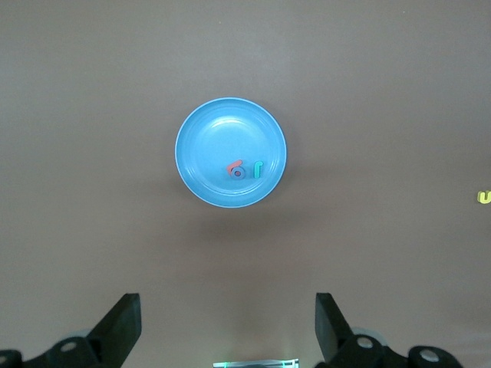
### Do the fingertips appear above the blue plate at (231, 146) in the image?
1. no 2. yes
1

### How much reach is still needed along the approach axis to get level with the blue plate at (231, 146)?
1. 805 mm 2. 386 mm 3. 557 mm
2

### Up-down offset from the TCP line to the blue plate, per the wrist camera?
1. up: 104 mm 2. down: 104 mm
1

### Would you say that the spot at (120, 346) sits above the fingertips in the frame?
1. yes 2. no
2

